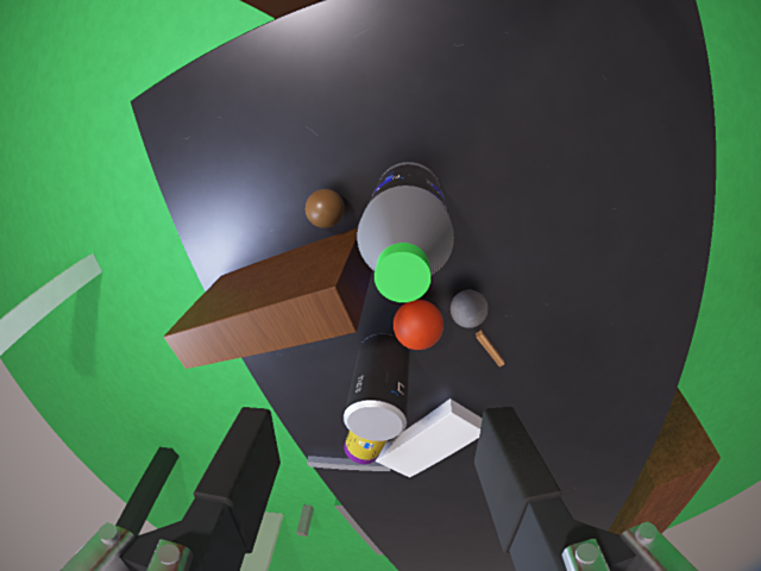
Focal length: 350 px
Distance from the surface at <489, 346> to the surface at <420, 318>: 11.9 centimetres
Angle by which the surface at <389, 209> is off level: 62 deg
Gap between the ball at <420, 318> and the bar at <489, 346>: 5.4 centimetres
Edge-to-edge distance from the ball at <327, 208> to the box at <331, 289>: 1.6 centimetres
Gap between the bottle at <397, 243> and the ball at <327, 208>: 3.2 centimetres
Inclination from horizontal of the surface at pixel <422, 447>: 0 deg
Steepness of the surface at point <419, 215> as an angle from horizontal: 62 deg
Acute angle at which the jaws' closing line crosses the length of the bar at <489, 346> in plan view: 50 deg
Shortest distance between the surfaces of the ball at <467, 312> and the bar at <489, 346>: 3.0 centimetres
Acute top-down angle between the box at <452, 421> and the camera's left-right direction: 52 deg
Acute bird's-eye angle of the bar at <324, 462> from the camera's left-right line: 5 deg
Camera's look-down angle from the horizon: 61 deg
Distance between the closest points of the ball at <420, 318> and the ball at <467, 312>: 1.0 centimetres
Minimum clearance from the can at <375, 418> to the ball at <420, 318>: 1.6 centimetres
